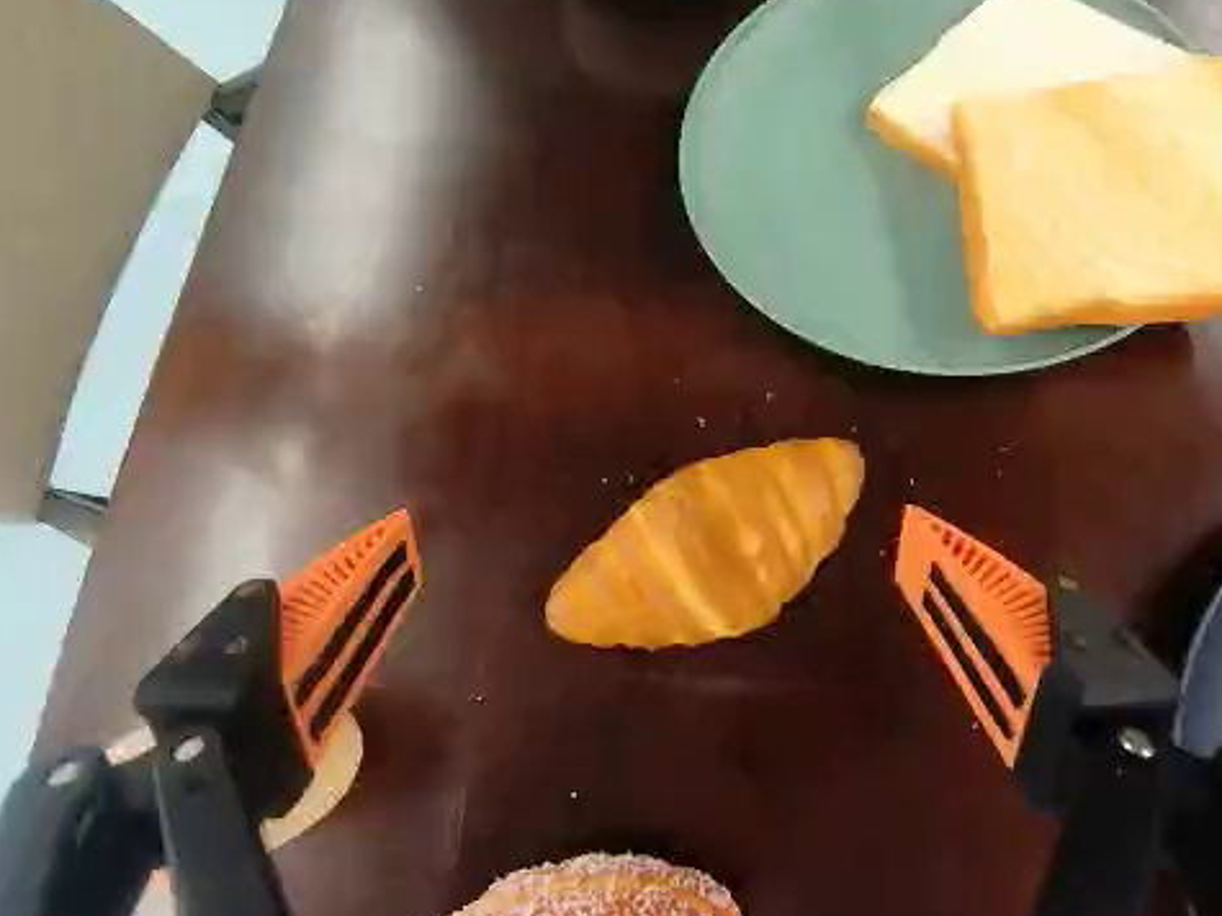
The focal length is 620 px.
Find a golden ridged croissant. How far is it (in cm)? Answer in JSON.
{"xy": [731, 531], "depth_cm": 23.1}
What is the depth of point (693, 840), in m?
0.239
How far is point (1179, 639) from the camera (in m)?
0.234
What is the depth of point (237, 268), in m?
0.374
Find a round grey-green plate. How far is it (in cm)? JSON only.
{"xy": [824, 222], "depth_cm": 31.1}
